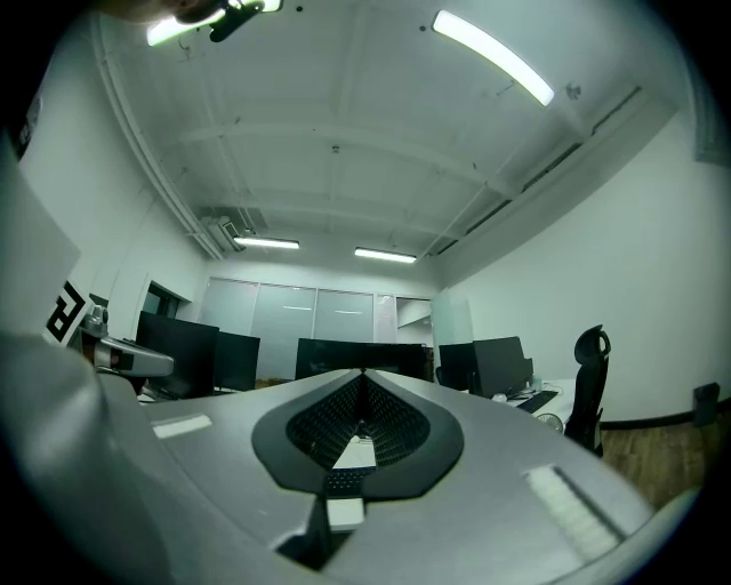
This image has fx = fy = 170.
[request] Find out if the point at column 435, row 202 is farther than 4 m from the camera
a: No b: Yes
[reply] a
[request] Of the point at column 320, row 333 and the point at column 391, row 271, which sits deeper in the scene?
a: the point at column 320, row 333 b: the point at column 391, row 271
[reply] b
[request] Camera distance of the point at column 297, row 294?
a: 3.2 m b: 6.7 m
[reply] a
[request] From the point at column 262, row 230, how far is the point at column 297, row 294?
a: 1.3 m b: 1.8 m
[reply] b
